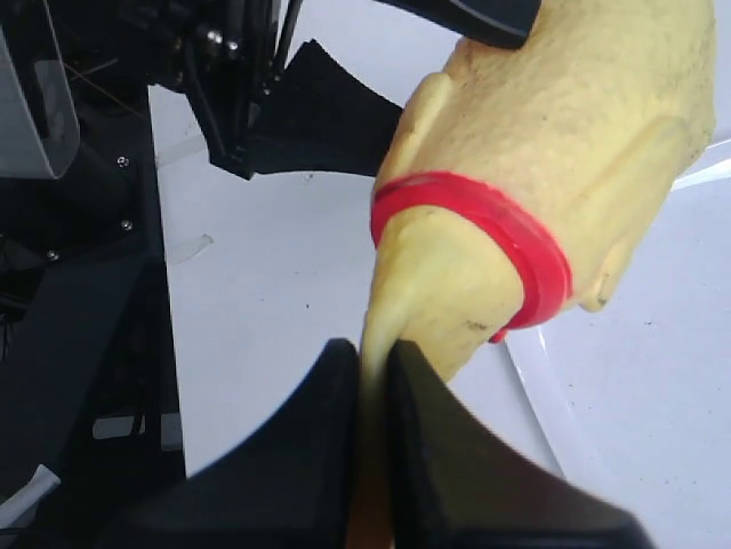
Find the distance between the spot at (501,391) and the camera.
364 millimetres
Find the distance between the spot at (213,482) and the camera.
63 millimetres
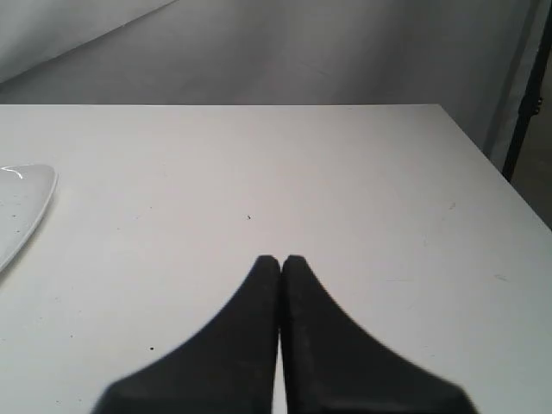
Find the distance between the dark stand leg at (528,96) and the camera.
873 millimetres
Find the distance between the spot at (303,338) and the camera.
74 millimetres
